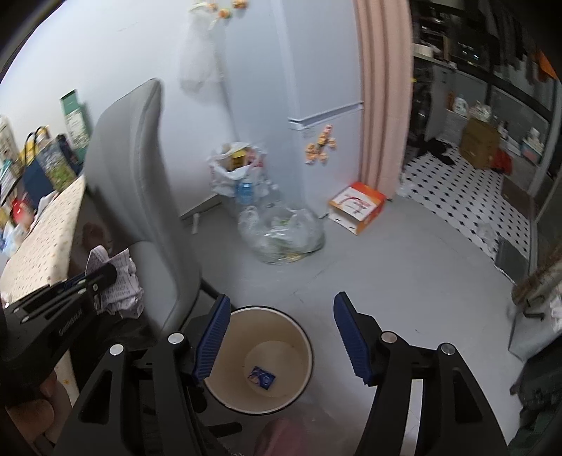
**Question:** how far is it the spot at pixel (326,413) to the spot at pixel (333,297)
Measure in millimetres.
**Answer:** Approx. 481 mm

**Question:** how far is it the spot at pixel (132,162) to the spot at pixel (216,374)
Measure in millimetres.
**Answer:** Approx. 478 mm

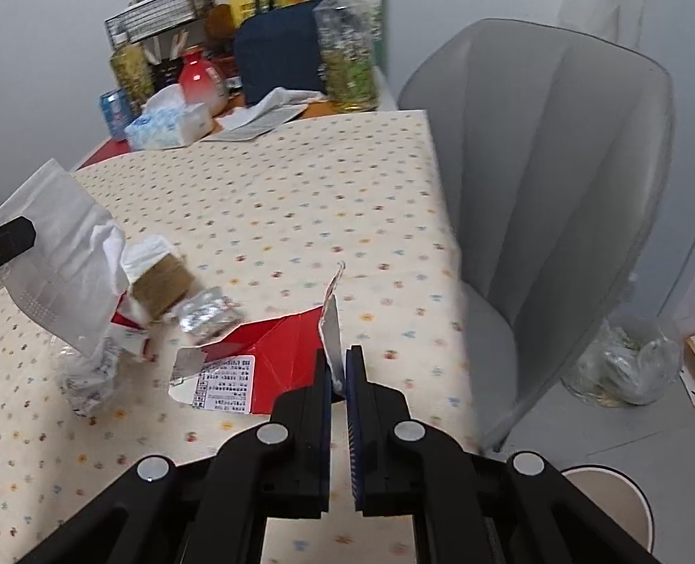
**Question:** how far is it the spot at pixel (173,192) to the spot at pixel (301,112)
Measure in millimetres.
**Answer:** Approx. 285 mm

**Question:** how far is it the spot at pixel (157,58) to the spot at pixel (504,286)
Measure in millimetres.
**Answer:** Approx. 928 mm

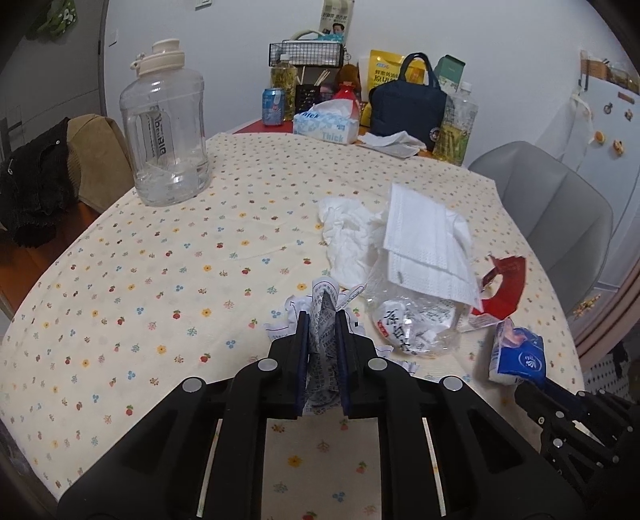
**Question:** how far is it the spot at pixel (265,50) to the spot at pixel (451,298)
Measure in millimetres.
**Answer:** Approx. 1060 mm

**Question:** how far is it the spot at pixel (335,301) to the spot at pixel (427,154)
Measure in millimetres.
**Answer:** Approx. 625 mm

